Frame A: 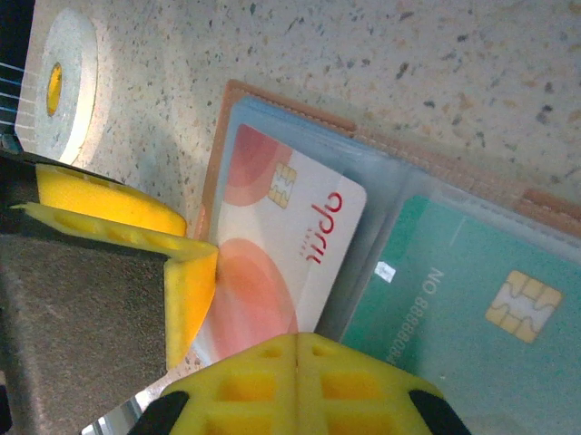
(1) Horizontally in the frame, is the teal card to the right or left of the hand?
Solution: Right
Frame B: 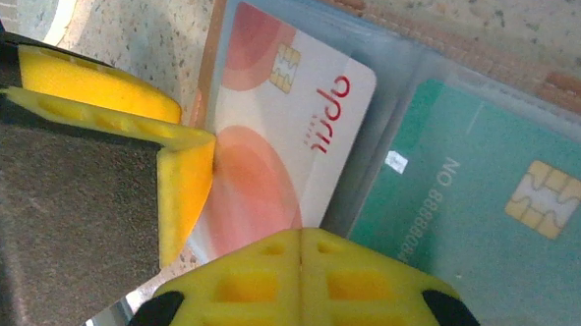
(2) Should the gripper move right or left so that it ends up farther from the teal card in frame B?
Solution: Left
